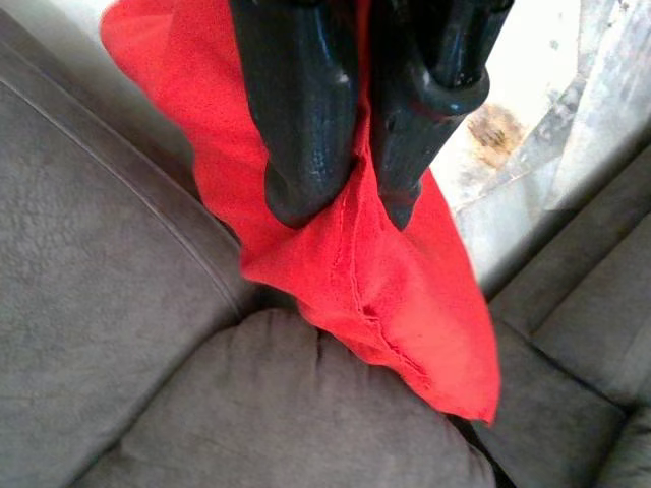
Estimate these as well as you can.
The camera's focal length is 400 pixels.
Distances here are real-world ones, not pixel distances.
<question>distance the spot at pixel (184, 318) and the spot at pixel (563, 186)
Roughly is fine. Tell me briefly.</question>
<answer>Just about 1073 mm.</answer>
<question>distance from camera to the spot at pixel (166, 327)? Roughly is fine. Tell me briefly.</question>
<answer>Estimated at 274 mm.</answer>
<question>What distance is the spot at pixel (563, 186) from the camera at? Roughly is fine. Answer in a sentence.</question>
<answer>It's 1053 mm away.</answer>
<question>What distance is the spot at pixel (117, 425) from the camera at? Roughly is fine. Answer in a sentence.</question>
<answer>The spot at pixel (117, 425) sits about 273 mm away.</answer>
<question>Estimate depth: the spot at pixel (585, 161). Roughly is fine. Tell me briefly.</question>
<answer>Roughly 1046 mm from the viewpoint.</answer>
<question>Please compare the spot at pixel (427, 79) and the spot at pixel (184, 318) and say which is nearer to the camera. Answer in a sentence.</question>
<answer>The spot at pixel (427, 79) is in front.</answer>
<question>More than 400 mm between the camera and the spot at pixel (208, 366)? Return a boolean.</question>
<answer>false</answer>
